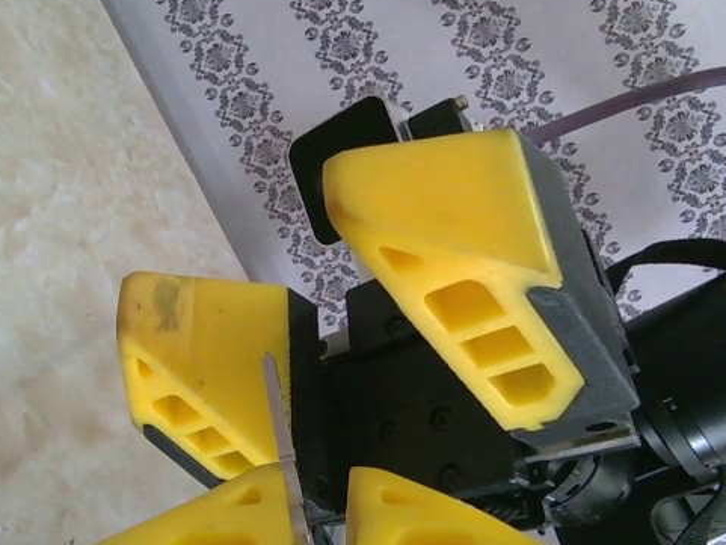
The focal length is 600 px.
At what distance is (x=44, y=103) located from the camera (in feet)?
1.40

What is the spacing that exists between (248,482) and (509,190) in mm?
62

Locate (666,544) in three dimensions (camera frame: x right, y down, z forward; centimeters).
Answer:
(11.8, 10.6, 23.6)

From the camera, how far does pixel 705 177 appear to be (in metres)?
0.64

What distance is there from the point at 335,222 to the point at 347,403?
92 millimetres

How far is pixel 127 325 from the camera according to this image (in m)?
0.12

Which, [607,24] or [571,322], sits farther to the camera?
[607,24]

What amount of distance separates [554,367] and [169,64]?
667mm

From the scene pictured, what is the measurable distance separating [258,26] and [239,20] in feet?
0.08

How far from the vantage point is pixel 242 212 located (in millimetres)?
697

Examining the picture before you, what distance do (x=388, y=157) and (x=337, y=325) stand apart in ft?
2.04

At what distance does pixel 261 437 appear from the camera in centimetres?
14.2

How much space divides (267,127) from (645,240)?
17.03 inches

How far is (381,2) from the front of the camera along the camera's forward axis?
63.6cm

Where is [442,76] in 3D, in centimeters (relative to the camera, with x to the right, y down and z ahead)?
(8.4, -20.9, 64.6)

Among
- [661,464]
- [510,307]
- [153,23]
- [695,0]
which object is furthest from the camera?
[153,23]

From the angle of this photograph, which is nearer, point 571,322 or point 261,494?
point 261,494

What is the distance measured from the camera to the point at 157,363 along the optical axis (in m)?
0.12

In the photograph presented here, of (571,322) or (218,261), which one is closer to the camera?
(571,322)

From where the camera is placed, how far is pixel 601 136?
2.112 ft

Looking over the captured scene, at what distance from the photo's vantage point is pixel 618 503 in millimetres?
231

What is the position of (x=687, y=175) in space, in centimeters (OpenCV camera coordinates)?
(33.7, -10.0, 64.4)

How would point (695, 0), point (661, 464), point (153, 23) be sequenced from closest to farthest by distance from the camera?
1. point (661, 464)
2. point (695, 0)
3. point (153, 23)
